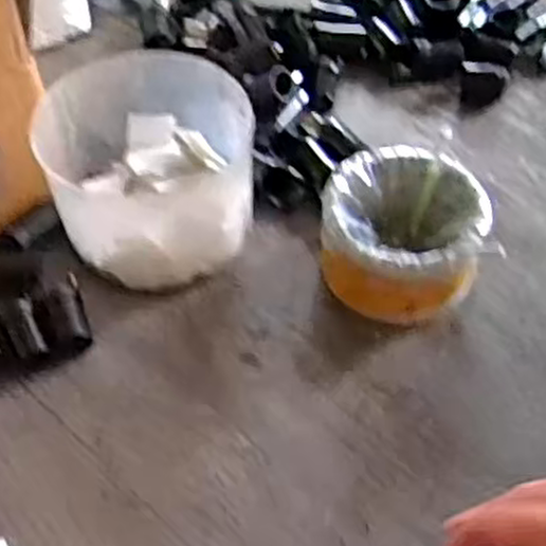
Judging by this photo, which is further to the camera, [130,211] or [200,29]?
[200,29]

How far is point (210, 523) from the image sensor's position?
366 mm

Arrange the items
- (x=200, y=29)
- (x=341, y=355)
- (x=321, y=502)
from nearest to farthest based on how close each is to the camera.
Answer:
(x=321, y=502) < (x=341, y=355) < (x=200, y=29)

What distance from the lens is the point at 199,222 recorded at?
1.438 feet

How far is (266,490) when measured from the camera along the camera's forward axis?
376 mm

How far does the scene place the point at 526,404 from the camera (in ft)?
1.32

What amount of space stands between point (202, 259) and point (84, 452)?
0.12 m

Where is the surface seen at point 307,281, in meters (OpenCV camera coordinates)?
(0.020, 0.006, 0.456)

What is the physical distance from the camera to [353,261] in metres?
0.41

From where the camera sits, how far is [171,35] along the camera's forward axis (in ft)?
1.90

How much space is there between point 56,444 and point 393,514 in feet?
0.56

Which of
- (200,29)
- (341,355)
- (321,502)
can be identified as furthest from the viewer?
(200,29)

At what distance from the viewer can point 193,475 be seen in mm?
381

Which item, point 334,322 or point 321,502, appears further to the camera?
point 334,322

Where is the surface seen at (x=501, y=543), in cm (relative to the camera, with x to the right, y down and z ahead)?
(8.1, 9.6, 27.3)

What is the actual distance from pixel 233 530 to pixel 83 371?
11.9 cm

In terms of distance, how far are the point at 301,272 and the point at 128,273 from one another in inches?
3.85

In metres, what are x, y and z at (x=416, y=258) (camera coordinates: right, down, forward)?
(0.073, -0.006, 0.406)

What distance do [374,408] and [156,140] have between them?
0.708 feet

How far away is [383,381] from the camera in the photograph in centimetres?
41.1

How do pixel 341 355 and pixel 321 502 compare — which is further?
pixel 341 355

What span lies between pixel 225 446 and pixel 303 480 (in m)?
0.04

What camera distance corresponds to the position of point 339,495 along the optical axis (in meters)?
0.38
